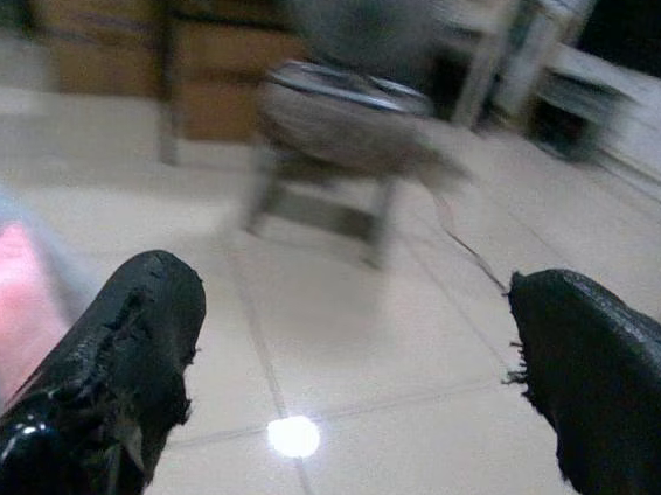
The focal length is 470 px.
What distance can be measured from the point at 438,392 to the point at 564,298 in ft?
3.227

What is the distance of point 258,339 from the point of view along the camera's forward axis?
40.39 inches

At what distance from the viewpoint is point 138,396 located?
67mm

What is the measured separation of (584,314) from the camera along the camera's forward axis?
7.9 cm

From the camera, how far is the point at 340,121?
1.096 metres

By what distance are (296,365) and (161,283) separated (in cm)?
94.0

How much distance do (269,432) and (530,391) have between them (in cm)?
83.4

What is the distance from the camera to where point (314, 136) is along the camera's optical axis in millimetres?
1110

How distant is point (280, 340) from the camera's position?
3.395 ft

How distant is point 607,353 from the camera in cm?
7.3

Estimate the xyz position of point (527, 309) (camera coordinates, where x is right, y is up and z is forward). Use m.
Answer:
(0.039, -0.012, 0.095)

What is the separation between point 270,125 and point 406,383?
2.170ft

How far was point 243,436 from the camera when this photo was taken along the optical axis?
851 mm

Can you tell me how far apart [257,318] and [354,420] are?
0.312 m

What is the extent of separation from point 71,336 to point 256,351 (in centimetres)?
96.1

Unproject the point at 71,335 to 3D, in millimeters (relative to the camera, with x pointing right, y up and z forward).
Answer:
(-36, -12, 66)

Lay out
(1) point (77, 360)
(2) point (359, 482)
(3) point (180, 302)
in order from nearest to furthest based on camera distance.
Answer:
(1) point (77, 360), (3) point (180, 302), (2) point (359, 482)

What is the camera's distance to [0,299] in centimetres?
59.7

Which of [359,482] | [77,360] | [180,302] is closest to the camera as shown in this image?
[77,360]

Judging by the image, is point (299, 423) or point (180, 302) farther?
point (299, 423)

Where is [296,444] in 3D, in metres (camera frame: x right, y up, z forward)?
(-0.063, -0.354, 0.859)
